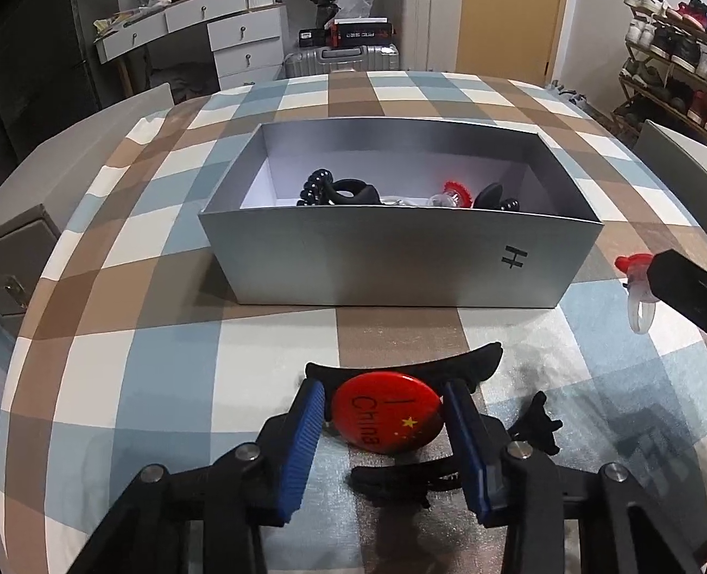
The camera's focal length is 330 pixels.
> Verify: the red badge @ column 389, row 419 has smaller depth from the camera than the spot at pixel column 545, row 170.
yes
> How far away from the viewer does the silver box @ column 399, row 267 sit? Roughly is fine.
15 centimeters
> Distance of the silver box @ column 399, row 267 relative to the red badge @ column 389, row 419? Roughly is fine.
7 centimeters
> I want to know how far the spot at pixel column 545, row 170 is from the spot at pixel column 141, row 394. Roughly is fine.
26 centimeters
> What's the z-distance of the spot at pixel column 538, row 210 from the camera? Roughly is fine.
18 centimeters
